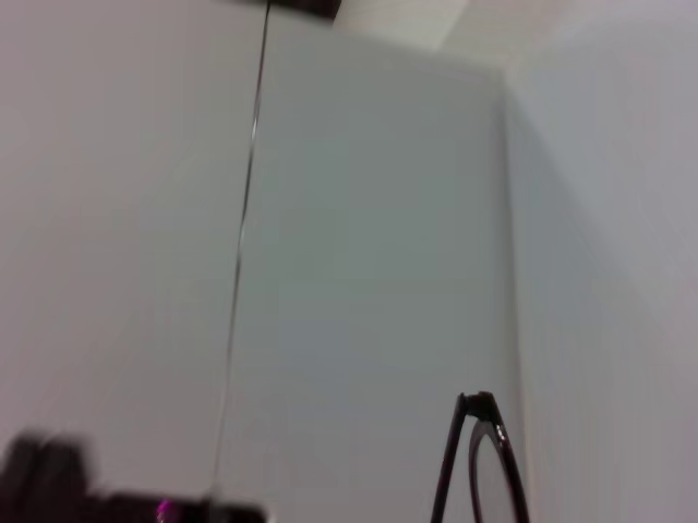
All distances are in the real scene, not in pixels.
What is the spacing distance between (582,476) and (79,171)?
674 mm

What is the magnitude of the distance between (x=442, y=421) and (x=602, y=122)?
0.403m

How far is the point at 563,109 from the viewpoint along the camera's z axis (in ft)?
2.797

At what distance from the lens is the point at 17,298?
742mm

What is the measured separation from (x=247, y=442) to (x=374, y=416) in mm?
152

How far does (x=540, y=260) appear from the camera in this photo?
2.772 feet

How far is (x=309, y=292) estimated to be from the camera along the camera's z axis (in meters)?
0.816

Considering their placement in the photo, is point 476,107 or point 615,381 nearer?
point 615,381

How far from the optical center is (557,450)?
2.487 feet

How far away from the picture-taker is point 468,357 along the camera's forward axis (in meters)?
0.840

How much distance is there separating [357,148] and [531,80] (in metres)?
0.267

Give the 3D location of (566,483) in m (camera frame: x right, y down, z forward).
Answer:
(0.232, 0.243, 0.735)

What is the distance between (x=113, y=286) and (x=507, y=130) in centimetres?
58.4

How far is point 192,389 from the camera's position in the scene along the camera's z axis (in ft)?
2.476

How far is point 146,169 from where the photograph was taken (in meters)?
0.820

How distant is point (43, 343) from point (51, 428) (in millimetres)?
93

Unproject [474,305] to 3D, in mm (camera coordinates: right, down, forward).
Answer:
(155, 56, 866)

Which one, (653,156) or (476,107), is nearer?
(653,156)

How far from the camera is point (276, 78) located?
0.900 meters

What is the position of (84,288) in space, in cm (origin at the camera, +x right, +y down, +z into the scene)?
(-31.1, 2.9, 76.2)
